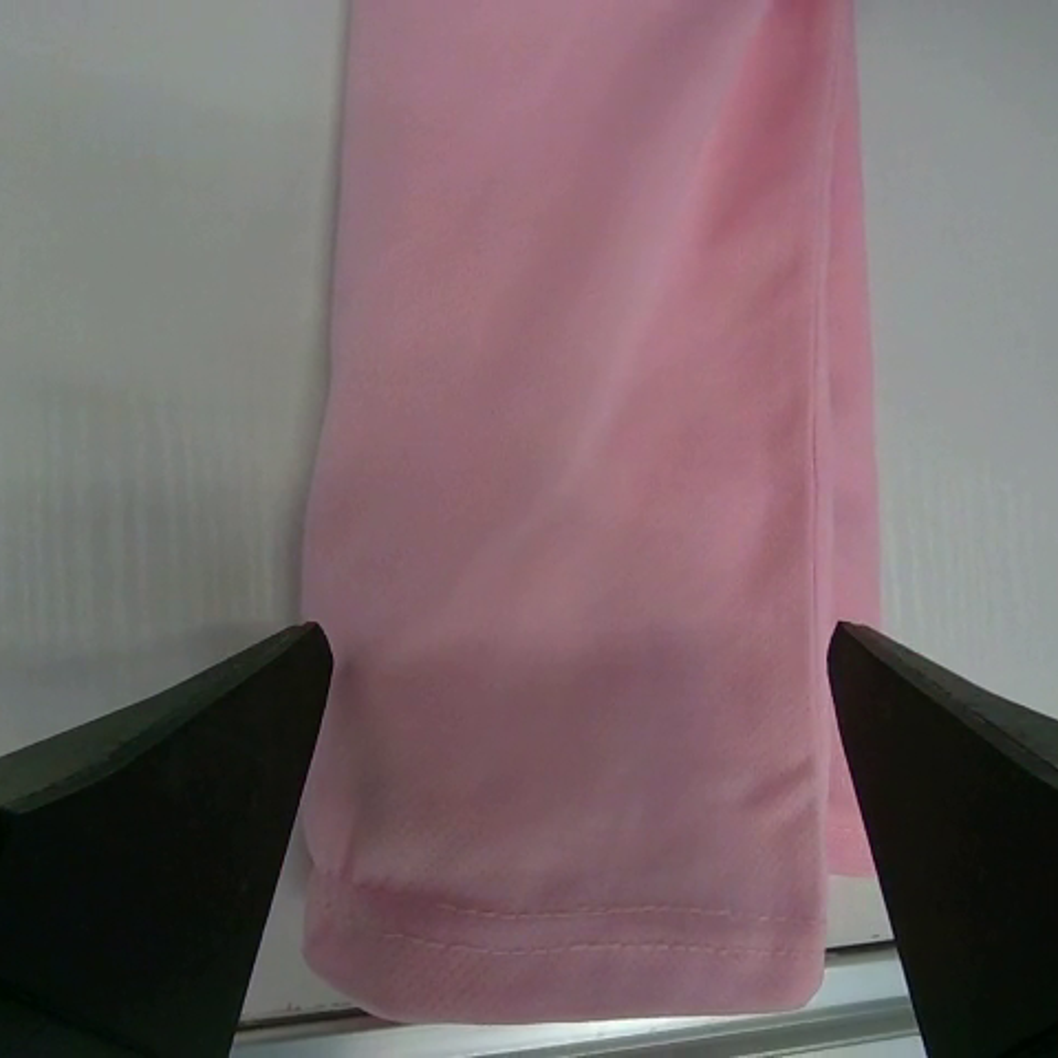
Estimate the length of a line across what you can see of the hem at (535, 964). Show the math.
Physical size ~ 10.0 cm
Edge pixels: (305, 941), (812, 993)
Apparent size = sqrt((812 - 305)**2 + (993 - 941)**2) = 510 px
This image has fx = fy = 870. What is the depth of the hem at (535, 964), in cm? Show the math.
Distance from the camera = focal length * physical size / apparent size = 870 * 10.0 / 510 = 17.1 cm
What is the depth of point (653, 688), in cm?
18.5
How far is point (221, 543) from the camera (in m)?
0.174
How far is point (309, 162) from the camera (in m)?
0.182
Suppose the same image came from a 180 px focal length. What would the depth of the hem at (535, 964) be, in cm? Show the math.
Distance from the camera = focal length * physical size / apparent size = 180 * 10.0 / 510 = 3.5 cm
